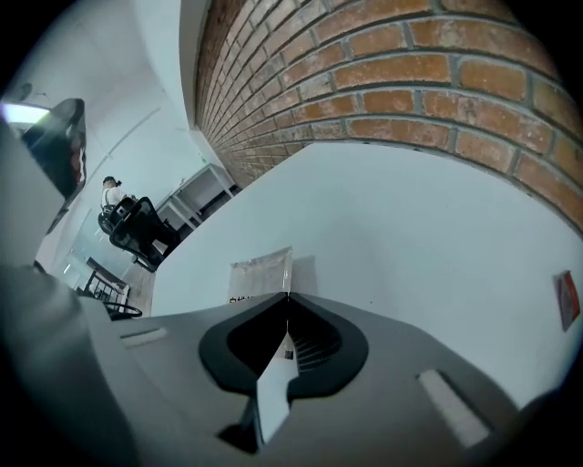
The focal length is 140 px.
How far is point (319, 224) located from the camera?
16.5 cm

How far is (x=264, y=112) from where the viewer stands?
456 millimetres

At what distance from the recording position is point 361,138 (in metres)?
0.272

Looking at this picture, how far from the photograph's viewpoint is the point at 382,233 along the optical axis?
0.126m

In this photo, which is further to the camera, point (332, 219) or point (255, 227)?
point (255, 227)

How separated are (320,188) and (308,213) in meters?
0.061

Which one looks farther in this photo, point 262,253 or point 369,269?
point 262,253

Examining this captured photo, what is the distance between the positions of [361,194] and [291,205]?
0.347 ft

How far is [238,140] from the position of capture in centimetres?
87.7

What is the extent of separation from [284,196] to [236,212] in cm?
11.1

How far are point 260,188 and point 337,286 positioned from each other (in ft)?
0.879

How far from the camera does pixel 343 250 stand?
13.0 cm

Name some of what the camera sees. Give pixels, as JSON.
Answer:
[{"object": "thin white packet", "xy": [260, 277]}, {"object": "white table", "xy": [438, 237]}, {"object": "office chair", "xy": [137, 228]}, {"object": "small red packet", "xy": [567, 299]}]

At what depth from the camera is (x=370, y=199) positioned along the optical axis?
0.529 ft

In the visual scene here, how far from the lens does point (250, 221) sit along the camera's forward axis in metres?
0.229

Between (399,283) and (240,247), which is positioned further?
(240,247)

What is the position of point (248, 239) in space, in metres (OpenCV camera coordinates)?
(-0.064, 0.014, 0.200)

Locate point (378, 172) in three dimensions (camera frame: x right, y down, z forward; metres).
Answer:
(0.142, -0.092, 0.188)
